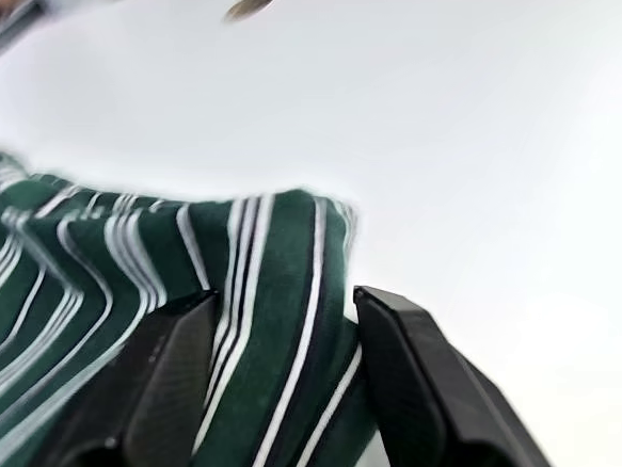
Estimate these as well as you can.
- what is distance between the spot at pixel (308, 230) and the spot at pixel (240, 386)
Give it in cm.
- 5.1cm
- Need the closer of the spot at pixel (6, 248) and the spot at pixel (319, 340) to the camera.
- the spot at pixel (319, 340)
- How far away from the viewer does the spot at pixel (240, 386) sit? Give it in cm.
- 8.5cm
- what is distance of the spot at pixel (61, 315) to the camera
Give it in cm.
- 11.7cm
- Looking at this photo, what's the depth of the spot at pixel (308, 230)? Give it in cm.
- 10.6cm
- How far are the spot at pixel (61, 315) and the spot at pixel (319, 340) from each other? Give it in cm.
- 10.2cm
- Not the pixel distance, the real one: how far is the spot at pixel (47, 318) from the spot at pixel (320, 416)? Give it in cm.
- 11.2cm
- Camera-to-spot at pixel (320, 416) range? Give it in cm.
- 7.9cm
